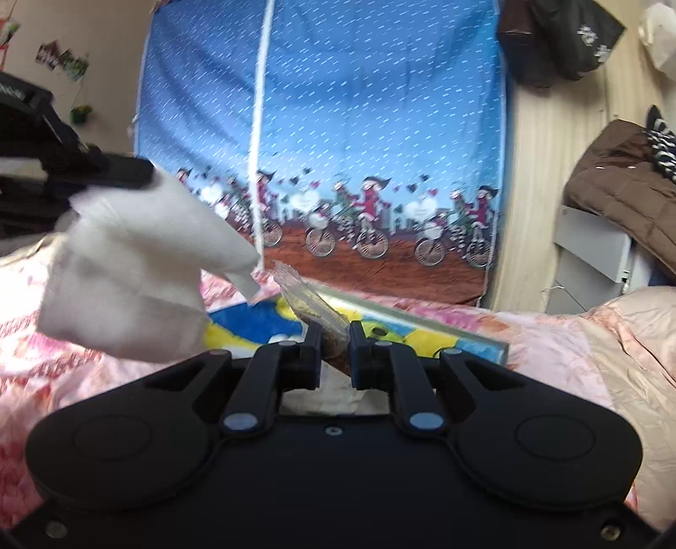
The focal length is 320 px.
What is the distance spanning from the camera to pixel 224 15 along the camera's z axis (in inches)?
32.69

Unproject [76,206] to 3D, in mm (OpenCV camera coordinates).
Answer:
(-142, -36, 123)

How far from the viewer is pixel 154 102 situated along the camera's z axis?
99.1 cm

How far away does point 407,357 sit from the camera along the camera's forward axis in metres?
0.100

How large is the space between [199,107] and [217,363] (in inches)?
45.61

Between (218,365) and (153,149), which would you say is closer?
(218,365)

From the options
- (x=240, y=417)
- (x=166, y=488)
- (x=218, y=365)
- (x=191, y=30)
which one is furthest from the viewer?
(x=191, y=30)

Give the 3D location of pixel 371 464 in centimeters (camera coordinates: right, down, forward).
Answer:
(0.6, 3.6, 5.1)

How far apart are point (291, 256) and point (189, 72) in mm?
832

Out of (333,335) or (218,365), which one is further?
(333,335)

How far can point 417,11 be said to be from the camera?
0.706 metres

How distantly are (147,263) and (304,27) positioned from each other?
3.374 feet

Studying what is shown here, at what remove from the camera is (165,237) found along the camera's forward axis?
0.154 metres

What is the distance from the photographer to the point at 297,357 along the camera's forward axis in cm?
11.0

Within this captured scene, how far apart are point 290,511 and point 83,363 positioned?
1.515ft

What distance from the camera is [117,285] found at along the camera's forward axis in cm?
14.4

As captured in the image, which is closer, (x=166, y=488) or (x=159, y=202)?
(x=166, y=488)

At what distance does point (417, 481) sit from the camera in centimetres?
4.6

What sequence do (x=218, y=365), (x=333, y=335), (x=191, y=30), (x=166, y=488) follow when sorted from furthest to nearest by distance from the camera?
1. (x=191, y=30)
2. (x=333, y=335)
3. (x=218, y=365)
4. (x=166, y=488)

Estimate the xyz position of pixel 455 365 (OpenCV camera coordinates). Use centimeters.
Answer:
(3.6, 2.8, 8.9)

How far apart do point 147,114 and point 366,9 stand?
94.3 cm

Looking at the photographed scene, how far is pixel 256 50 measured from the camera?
85.0 cm
